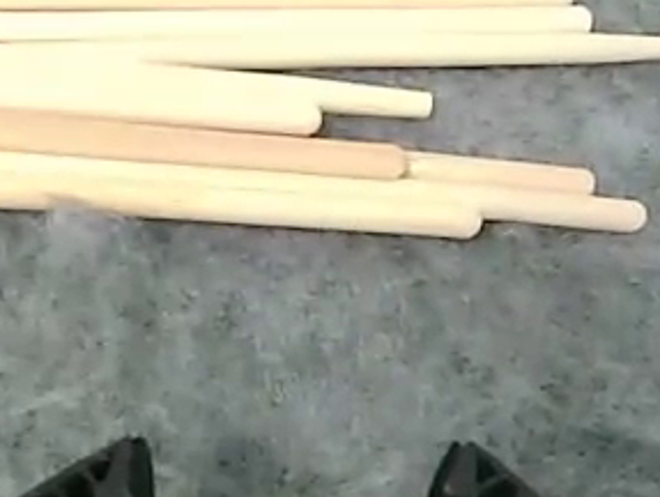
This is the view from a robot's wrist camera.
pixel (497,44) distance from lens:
0.19 meters
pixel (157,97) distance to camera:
0.17 meters
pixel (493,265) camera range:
0.18 meters
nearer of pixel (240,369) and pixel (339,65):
pixel (240,369)
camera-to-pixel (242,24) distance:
0.18 meters
